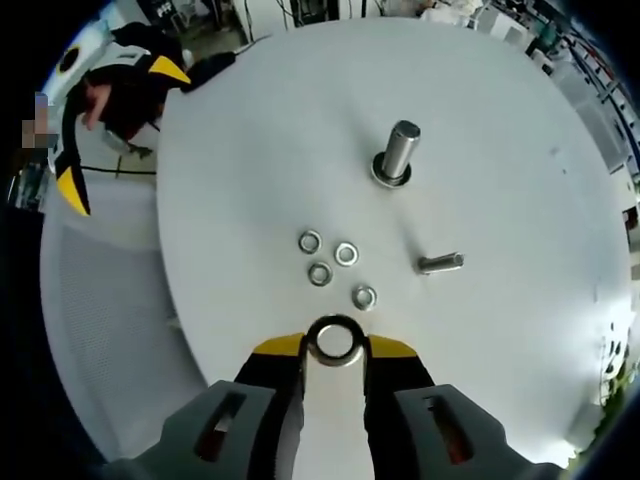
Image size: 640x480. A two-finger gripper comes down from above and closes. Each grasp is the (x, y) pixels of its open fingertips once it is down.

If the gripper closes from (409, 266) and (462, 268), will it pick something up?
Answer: Yes

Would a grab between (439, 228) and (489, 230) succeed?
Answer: No

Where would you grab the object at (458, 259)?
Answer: [[433, 290], [440, 238]]

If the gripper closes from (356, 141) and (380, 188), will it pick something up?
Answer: No

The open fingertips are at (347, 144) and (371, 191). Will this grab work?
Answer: No

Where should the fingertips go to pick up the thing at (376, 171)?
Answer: [[371, 146], [422, 168]]

